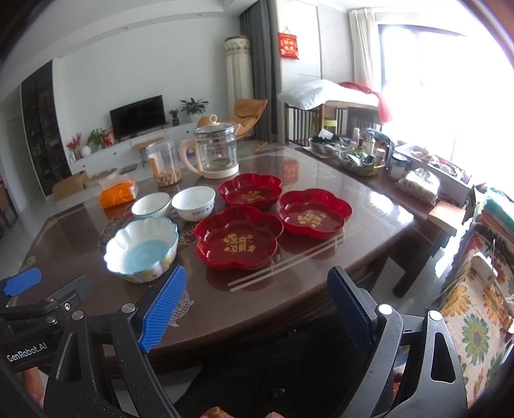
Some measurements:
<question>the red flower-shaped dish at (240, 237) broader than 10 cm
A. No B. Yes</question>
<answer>B</answer>
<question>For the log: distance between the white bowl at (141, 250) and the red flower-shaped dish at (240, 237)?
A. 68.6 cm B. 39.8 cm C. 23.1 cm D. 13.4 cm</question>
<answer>C</answer>
